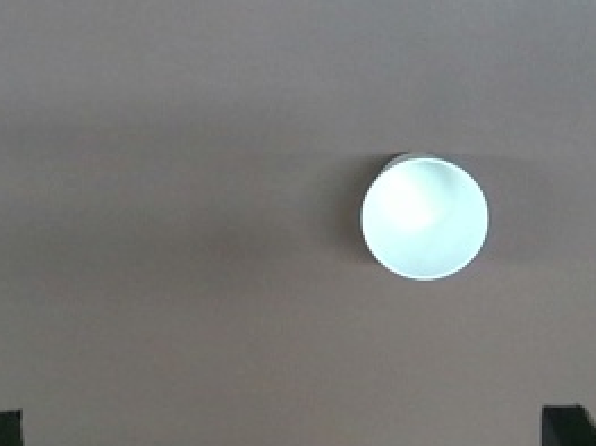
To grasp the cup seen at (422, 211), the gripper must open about 8.2 centimetres.
